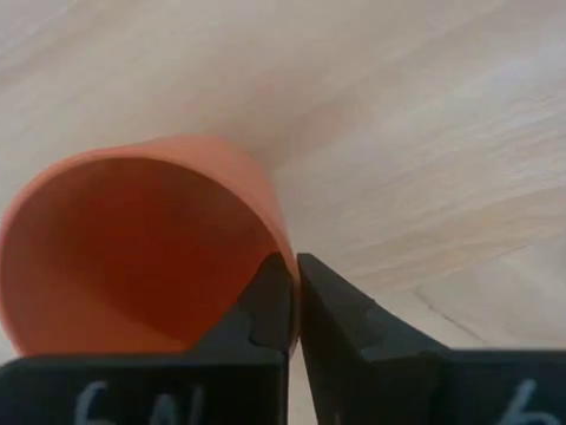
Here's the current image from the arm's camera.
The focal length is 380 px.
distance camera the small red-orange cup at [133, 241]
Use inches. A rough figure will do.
The small red-orange cup at [133, 241] is at a depth of 6in.
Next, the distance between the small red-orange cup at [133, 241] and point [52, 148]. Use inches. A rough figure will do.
Measured in 3D, the distance from the small red-orange cup at [133, 241] to point [52, 148] is 3in.
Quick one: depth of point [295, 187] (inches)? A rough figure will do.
The z-distance from the camera to point [295, 187] is 7in.
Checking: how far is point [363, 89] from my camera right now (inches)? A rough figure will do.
In camera coordinates, point [363, 89] has a depth of 7in.
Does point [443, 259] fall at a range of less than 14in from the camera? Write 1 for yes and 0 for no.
1
